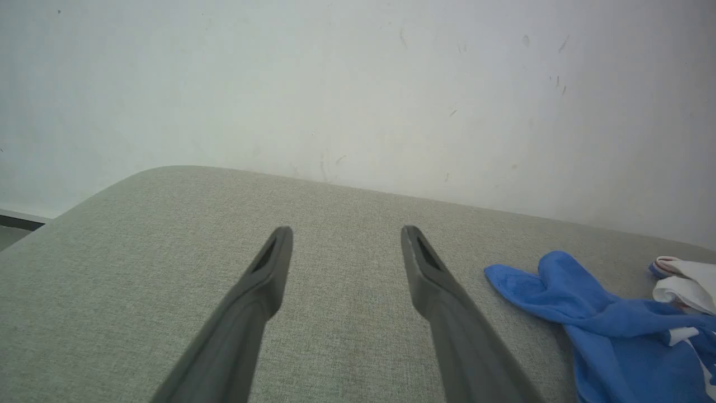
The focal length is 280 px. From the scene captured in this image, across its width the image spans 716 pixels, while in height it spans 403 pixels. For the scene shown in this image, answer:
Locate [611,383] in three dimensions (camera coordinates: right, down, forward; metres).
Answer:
(0.173, 0.128, 0.178)

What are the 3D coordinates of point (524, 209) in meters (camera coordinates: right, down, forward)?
(0.362, 0.031, 0.598)

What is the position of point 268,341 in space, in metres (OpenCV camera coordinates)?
(-0.063, 0.105, 0.198)

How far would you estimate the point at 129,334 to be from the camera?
0.192 m

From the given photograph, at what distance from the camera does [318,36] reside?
47.4 centimetres

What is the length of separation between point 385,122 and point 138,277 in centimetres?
44.0

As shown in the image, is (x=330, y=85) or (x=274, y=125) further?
(x=274, y=125)

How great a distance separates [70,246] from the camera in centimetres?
26.3

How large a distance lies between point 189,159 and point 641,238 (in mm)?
868

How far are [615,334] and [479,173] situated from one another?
39.1 centimetres

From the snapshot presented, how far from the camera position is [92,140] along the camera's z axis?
603mm

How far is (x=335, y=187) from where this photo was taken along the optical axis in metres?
0.446

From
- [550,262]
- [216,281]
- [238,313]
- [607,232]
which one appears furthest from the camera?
[607,232]

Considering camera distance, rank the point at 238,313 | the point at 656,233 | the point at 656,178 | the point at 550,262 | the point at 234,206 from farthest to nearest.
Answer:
the point at 656,233
the point at 656,178
the point at 234,206
the point at 550,262
the point at 238,313

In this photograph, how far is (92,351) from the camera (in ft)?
0.591

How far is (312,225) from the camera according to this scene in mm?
329

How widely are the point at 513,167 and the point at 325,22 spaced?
44.5 cm

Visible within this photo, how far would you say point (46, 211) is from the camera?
724 mm

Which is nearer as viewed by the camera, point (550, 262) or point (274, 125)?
point (550, 262)

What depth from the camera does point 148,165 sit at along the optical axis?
0.625 meters

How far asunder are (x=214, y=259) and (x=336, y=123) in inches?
14.21

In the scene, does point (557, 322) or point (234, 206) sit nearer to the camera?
point (557, 322)

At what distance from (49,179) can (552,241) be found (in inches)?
43.14
